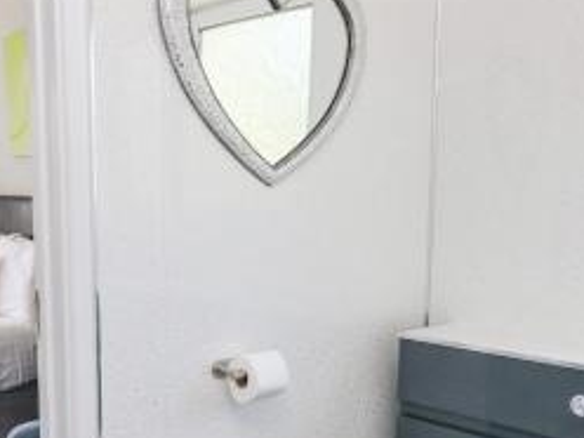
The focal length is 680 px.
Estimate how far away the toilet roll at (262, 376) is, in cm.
147.5
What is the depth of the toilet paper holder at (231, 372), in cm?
149.1
